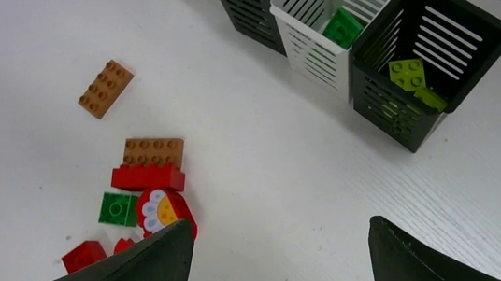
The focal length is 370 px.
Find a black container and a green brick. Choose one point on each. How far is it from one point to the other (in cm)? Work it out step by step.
Black container: pixel (427, 23), depth ≈ 30.0 cm
Green brick: pixel (118, 207), depth ≈ 37.3 cm
Offset in the image plane ≈ 32.7 cm
Depth offset = 37.3 - 30.0 = 7.3 cm
Distance = sqrt(offset in the image plane^2 + depth offset^2) = sqrt(32.7^2 + 7.3^2) = 33.5 cm
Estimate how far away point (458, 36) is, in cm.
28.7
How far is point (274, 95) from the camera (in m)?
0.39
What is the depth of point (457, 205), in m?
0.34
